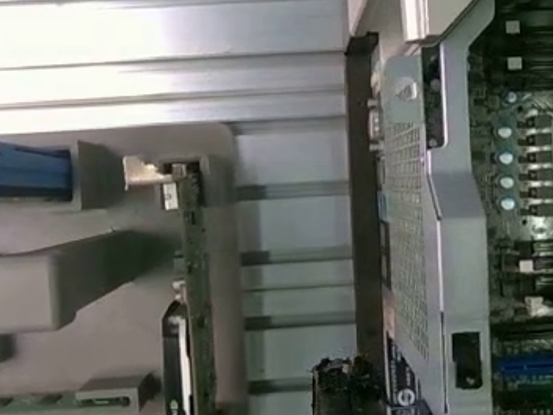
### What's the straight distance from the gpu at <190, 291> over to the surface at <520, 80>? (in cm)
About 21.8cm.

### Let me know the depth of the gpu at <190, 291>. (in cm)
Looks like 30.3cm.

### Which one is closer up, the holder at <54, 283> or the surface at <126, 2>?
Pretty sure it's the holder at <54, 283>.

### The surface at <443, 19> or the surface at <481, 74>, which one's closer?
Should be the surface at <443, 19>.

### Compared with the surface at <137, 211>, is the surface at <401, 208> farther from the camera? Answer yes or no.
no

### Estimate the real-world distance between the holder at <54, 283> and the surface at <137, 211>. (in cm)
Roughly 14.1cm in a straight line.

